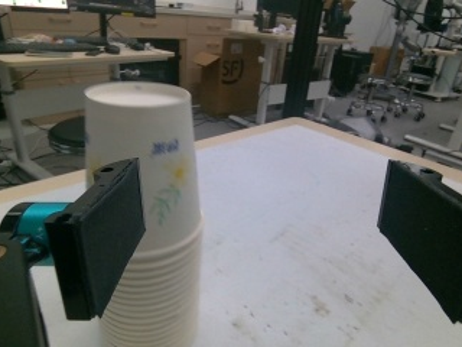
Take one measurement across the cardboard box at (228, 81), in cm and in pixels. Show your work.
Physical size ≈ 63.1 cm
Edges: (228, 38), (228, 114)
Apparent size = 114 - 38 = 76 px
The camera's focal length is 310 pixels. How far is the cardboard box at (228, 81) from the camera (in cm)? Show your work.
Depth = focal length · physical size / apparent size = 310 · 63.1 / 76 = 257.4 cm
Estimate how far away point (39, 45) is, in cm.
137.2
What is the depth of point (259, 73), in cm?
282.3
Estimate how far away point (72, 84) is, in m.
1.746
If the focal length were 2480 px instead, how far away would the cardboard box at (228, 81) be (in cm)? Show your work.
Depth = focal length · physical size / apparent size = 2480 · 63.1 / 76 = 2059.1 cm
